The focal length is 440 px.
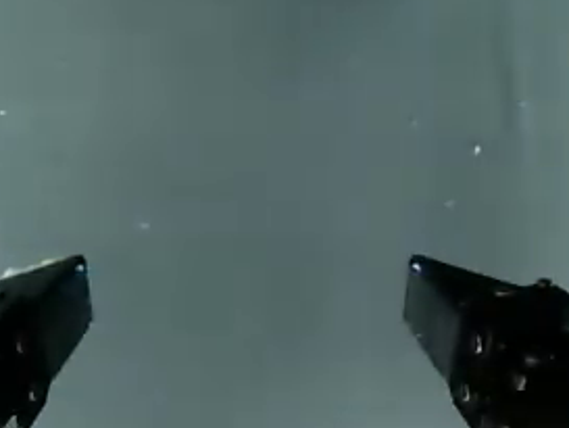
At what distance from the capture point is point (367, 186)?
0.808 ft

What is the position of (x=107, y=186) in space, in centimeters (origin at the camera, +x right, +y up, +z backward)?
(-9.3, 1.2, -22.1)

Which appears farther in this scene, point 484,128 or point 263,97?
point 484,128

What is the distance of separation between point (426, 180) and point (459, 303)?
176 millimetres

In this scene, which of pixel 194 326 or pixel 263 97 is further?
pixel 194 326

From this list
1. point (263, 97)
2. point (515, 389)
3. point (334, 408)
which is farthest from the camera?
point (334, 408)

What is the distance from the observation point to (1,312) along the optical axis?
0.070 m

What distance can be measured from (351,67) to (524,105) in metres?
0.127

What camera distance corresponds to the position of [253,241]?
0.242m

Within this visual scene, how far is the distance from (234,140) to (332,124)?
54 millimetres

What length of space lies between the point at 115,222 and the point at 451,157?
19.6cm

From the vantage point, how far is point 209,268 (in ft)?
0.793

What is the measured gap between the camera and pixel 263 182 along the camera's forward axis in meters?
0.235

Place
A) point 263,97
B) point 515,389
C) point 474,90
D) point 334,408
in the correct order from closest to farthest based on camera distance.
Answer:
point 515,389 → point 263,97 → point 474,90 → point 334,408

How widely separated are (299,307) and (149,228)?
97 mm

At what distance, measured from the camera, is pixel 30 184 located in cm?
21.3

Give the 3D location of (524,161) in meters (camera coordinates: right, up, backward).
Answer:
(0.161, 0.027, -0.264)

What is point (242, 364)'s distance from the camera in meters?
0.261

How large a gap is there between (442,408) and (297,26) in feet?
0.952

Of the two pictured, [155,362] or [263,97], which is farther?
[155,362]

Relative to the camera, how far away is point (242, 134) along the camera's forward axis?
8.92 inches

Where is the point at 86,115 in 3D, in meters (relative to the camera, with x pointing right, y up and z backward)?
(-0.103, 0.048, -0.210)

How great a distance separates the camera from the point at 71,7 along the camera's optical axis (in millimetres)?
193
